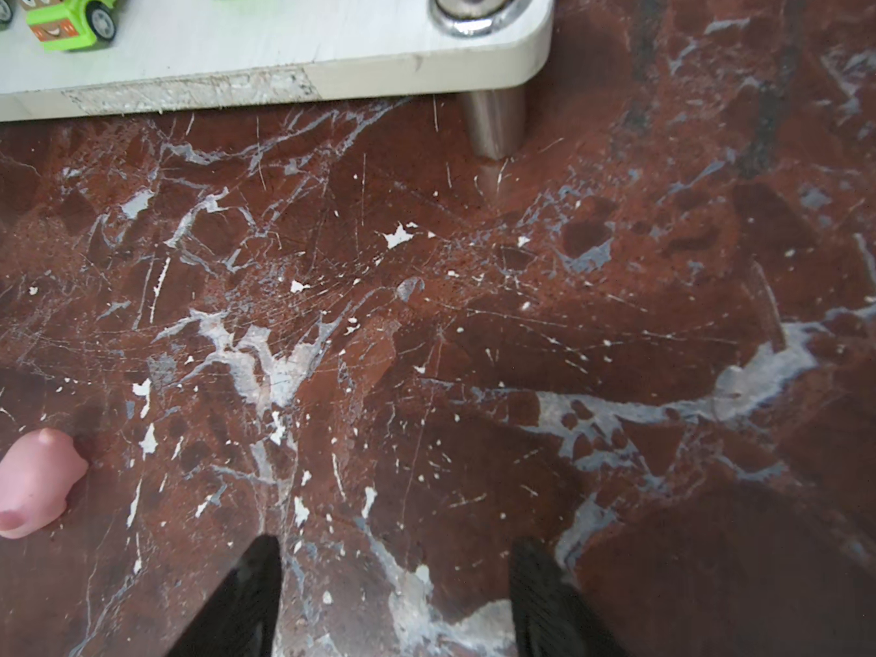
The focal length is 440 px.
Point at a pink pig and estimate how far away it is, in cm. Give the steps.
Location: (22, 490)
Endpoints: (8, 451), (53, 520)
Apparent size = √((53 - 8)² + (520 - 451)²) = 82 px
Actual size ≈ 3.4 cm
Depth = focal length · actual size / apparent size = 440 · 3.4 / 82 = 18.2 cm
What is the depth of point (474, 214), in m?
0.182
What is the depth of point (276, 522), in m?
0.172
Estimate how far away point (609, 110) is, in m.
0.176
